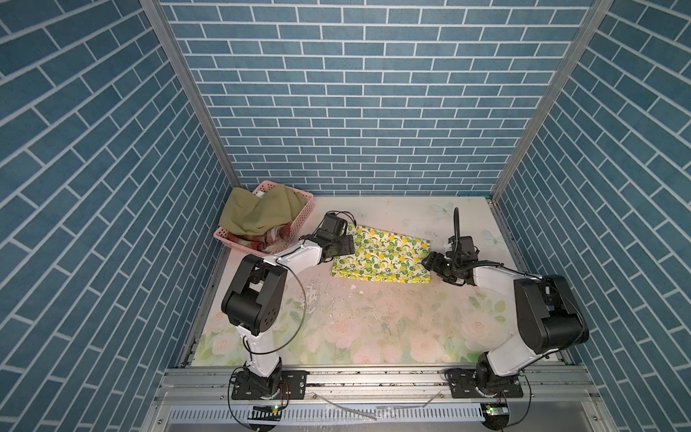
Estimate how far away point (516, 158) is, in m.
1.098
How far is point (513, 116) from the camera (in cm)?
97.9
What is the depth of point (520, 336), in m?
0.510
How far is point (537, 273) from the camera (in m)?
0.992
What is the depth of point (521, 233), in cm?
109.7
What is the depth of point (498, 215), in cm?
124.1
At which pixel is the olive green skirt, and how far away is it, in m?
(243, 212), 1.088 m
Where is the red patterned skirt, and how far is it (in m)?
(278, 235), 0.941 m
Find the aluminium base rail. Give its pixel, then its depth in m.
(392, 400), 0.730 m
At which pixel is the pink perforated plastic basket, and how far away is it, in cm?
(219, 234), 102.0 cm
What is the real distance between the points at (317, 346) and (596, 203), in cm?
91.2
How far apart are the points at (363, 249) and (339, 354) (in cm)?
38.4
